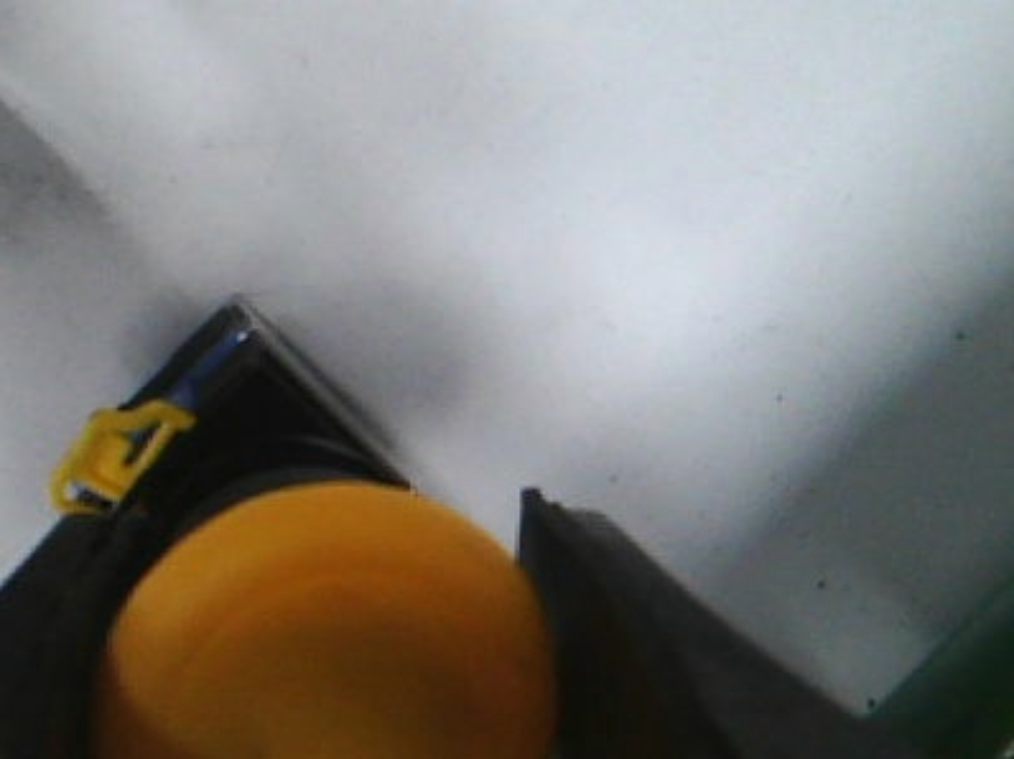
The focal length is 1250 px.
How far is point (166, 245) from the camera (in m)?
0.164
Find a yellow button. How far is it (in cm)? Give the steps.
Position in the image: (324, 709)
Edge pixels: (98, 709), (554, 709)
Size in the image = 554 - 98 = 456 px
Actual size ≈ 3.7 cm
Distance from the camera = focal length × actual size / size in the image = 1250 × 3.7 / 456 = 10.1 cm
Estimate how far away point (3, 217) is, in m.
0.160
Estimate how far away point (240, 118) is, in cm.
16.1
